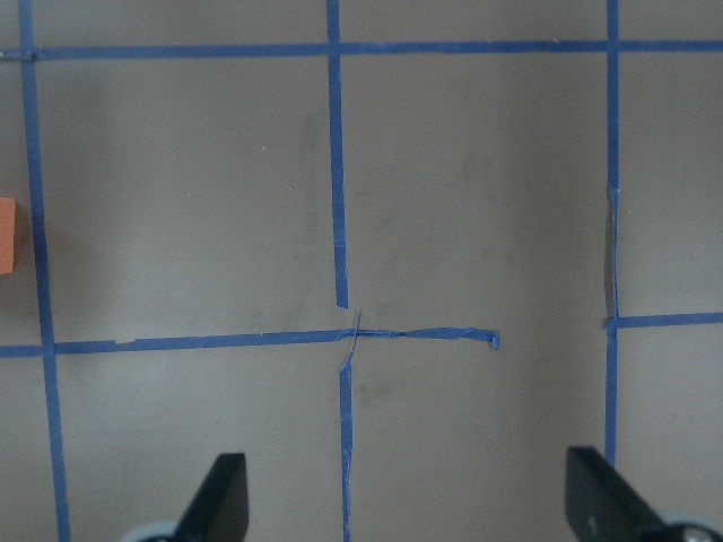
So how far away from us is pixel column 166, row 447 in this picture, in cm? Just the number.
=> 44.9
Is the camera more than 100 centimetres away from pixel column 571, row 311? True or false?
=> false
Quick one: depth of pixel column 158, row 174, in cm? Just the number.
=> 42.5
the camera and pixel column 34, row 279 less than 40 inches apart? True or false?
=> true
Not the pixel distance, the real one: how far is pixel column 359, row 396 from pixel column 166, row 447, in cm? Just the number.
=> 17.1
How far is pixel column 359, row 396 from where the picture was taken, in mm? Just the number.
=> 456
